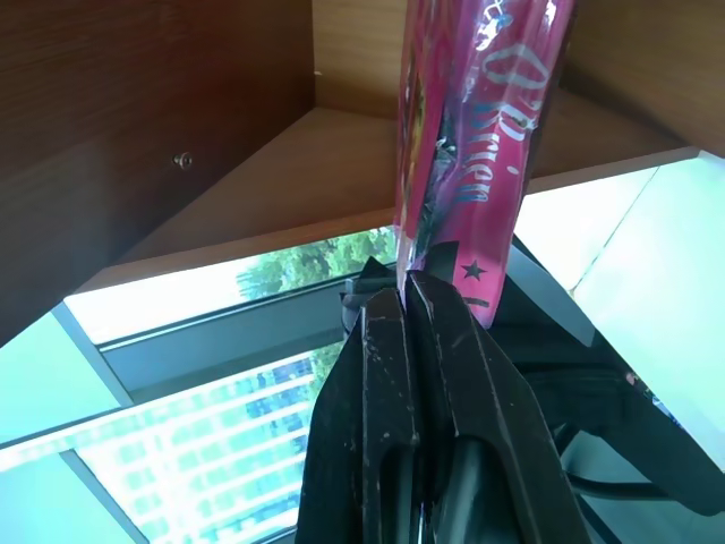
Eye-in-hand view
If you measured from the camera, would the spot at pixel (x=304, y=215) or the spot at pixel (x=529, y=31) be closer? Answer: spot at pixel (x=529, y=31)
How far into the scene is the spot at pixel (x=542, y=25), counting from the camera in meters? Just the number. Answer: 0.088
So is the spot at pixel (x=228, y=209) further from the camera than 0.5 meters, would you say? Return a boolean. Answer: false
